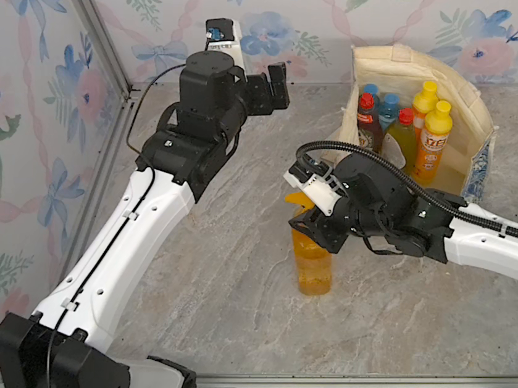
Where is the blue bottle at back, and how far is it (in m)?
(387, 110), 1.007 m
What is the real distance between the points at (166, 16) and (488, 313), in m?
0.956
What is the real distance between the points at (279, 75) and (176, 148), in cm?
20.3
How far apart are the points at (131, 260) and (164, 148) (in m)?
0.133
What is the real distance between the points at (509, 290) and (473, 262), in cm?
42.7
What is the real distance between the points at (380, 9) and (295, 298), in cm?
67.4
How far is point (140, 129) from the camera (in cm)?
114.6
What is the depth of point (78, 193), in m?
1.057
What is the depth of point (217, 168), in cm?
55.6
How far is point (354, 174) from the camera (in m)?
0.588
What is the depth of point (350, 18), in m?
1.117
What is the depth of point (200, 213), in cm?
99.6
